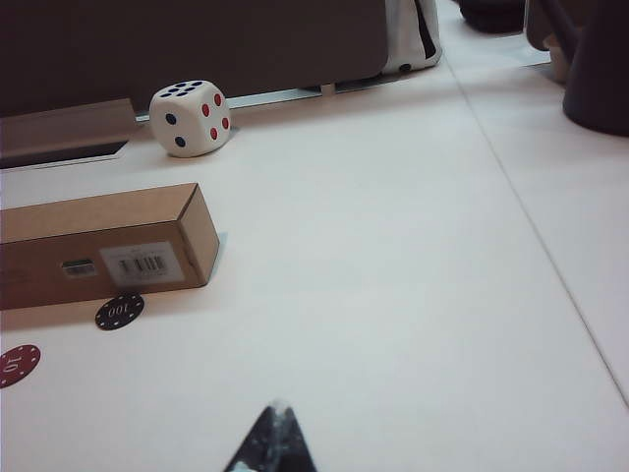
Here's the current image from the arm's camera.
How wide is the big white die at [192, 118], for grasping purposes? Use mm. Roughly 110 millimetres.
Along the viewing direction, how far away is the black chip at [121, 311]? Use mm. Approximately 367 millimetres.
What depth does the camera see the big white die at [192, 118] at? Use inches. It's roughly 23.0 inches from the lens.
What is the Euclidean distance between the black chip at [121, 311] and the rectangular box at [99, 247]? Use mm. Best guess: 55 millimetres.
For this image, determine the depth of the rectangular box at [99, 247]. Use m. I'd estimate 0.358 metres.
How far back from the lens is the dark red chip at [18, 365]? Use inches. The camera is 13.2 inches from the dark red chip at [18, 365].
